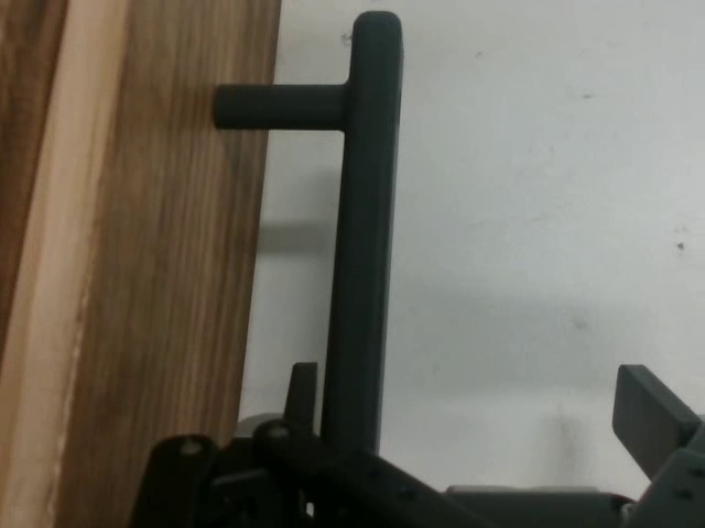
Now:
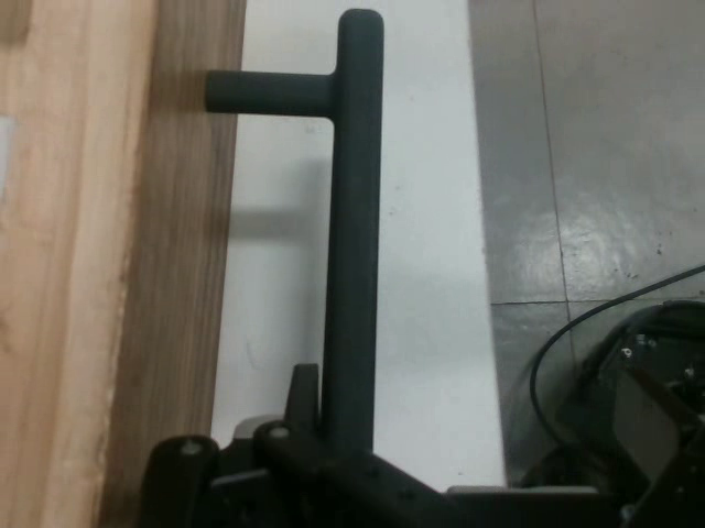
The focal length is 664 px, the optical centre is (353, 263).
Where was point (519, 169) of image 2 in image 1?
out of view
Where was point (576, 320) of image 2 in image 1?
out of view
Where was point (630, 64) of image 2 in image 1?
out of view
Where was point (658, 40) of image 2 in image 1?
out of view
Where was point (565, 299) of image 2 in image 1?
out of view
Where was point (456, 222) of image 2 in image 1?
out of view
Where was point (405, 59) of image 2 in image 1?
out of view
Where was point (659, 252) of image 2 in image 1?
out of view
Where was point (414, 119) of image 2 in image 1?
out of view
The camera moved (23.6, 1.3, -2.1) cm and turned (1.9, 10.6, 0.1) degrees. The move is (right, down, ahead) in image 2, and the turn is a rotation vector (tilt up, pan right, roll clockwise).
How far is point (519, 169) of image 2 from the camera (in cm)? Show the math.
In image 1: out of view, so can't triangulate
Depth by eye ≈ 93.5 cm
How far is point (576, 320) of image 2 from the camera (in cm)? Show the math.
In image 1: out of view, so can't triangulate
Depth by eye ≈ 88.6 cm
